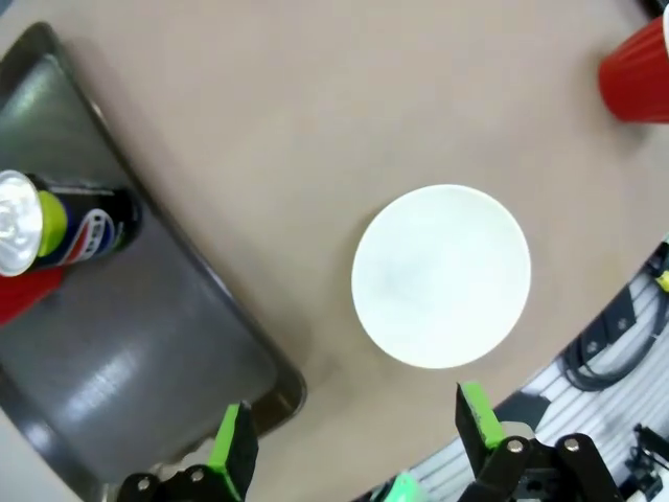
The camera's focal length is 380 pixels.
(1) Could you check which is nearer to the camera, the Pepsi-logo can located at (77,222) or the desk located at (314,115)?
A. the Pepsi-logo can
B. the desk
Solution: A
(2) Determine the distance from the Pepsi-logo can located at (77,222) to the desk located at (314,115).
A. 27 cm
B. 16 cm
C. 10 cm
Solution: B
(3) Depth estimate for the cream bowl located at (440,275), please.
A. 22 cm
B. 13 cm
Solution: A
